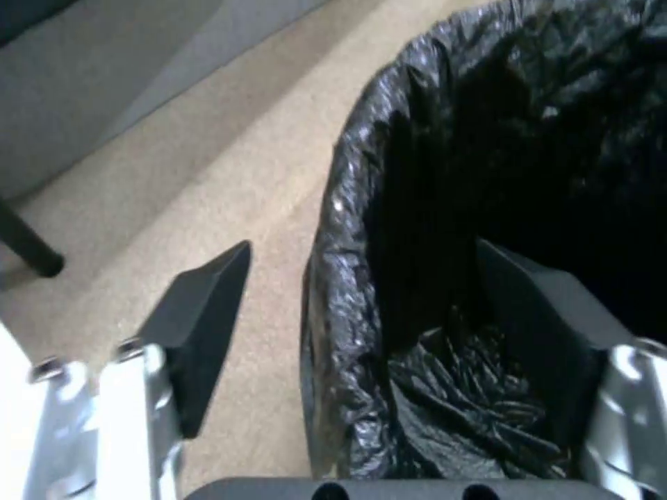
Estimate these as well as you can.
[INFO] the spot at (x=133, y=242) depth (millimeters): 430
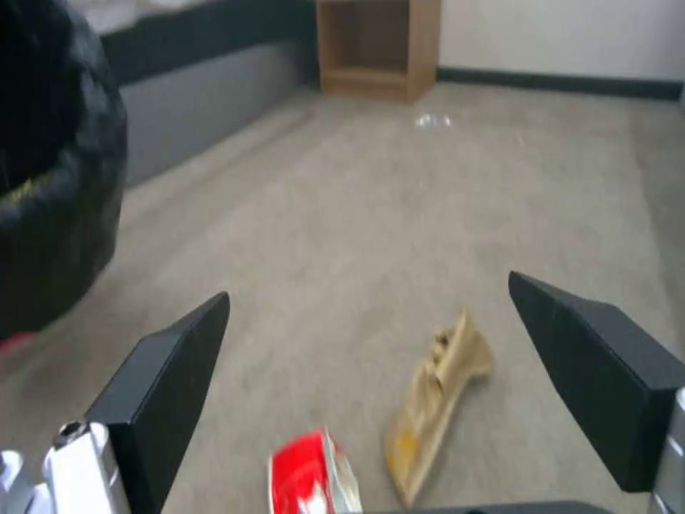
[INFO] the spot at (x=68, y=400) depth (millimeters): 455
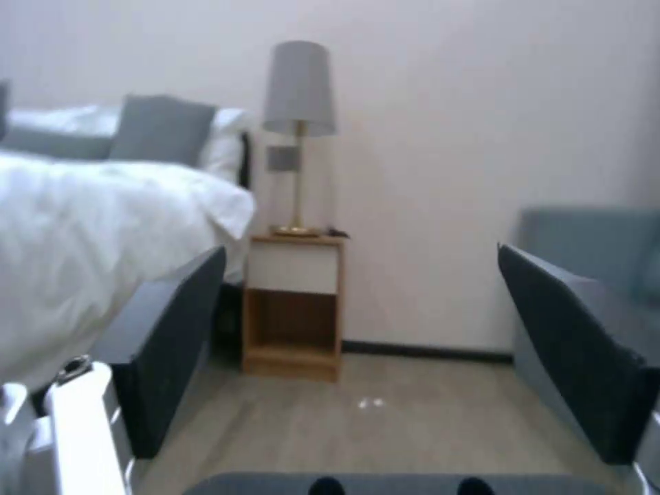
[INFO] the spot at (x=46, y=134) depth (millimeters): 1413
